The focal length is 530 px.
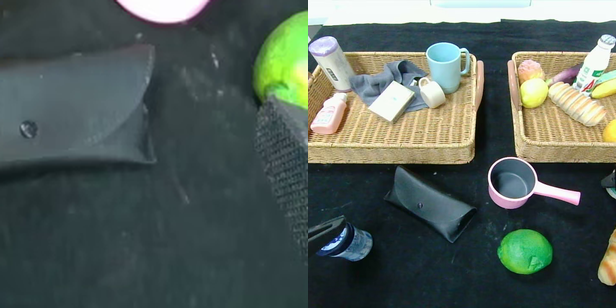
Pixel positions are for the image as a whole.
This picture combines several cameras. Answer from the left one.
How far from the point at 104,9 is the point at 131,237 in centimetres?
16.3

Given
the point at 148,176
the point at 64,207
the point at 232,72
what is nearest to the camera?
the point at 64,207

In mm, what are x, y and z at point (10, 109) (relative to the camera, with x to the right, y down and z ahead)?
(-80, -25, 288)

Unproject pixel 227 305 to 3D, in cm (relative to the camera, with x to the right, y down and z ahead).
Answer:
(4.0, 8.7, 32.5)

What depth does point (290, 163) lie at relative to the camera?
0.12m

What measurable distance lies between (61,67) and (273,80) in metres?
0.14

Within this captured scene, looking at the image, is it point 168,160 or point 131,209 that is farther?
point 168,160

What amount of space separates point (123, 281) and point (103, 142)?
8.0 cm

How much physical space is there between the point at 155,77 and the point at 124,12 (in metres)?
0.06

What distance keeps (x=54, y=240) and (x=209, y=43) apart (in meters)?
0.18

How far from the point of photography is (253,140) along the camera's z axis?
0.38m

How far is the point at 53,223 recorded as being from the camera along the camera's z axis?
0.30 meters

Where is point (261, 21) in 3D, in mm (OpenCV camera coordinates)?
(76, -98, 418)

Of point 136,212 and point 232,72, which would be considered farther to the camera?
point 232,72

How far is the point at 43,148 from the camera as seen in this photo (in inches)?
11.56

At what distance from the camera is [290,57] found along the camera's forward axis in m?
0.35

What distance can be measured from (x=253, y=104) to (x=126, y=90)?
0.354 feet

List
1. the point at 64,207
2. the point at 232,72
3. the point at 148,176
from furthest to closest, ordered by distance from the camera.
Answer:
the point at 232,72, the point at 148,176, the point at 64,207

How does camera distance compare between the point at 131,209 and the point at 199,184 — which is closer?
the point at 131,209

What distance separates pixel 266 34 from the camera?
0.41 metres

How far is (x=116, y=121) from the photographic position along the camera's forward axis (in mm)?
313

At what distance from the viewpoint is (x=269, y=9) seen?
1.396 feet

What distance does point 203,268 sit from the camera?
1.077ft
